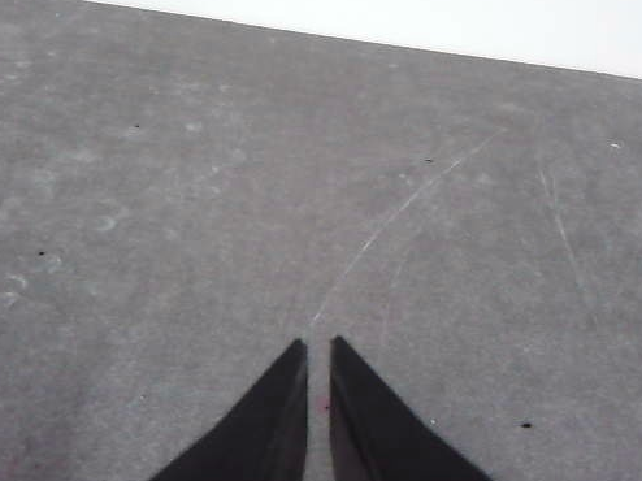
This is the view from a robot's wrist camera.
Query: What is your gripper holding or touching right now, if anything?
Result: My gripper doesn't appear to be holding anything.
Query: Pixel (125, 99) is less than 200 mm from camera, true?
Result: Nope.
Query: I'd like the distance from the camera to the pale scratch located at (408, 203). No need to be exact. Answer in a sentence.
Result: The pale scratch located at (408, 203) has a depth from the camera of 409 mm.
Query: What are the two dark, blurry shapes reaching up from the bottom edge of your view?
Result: Your gripper's fingers
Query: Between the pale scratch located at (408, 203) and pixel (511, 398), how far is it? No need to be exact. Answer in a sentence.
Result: Pixel (511, 398) and the pale scratch located at (408, 203) are 165 mm apart.
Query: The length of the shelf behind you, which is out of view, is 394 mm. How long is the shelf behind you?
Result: The shelf behind me is 394 mm long.
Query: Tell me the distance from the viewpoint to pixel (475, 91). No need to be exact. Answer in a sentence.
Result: Pixel (475, 91) sits 617 mm from the camera.
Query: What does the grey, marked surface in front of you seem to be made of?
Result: Possibly concrete or stone
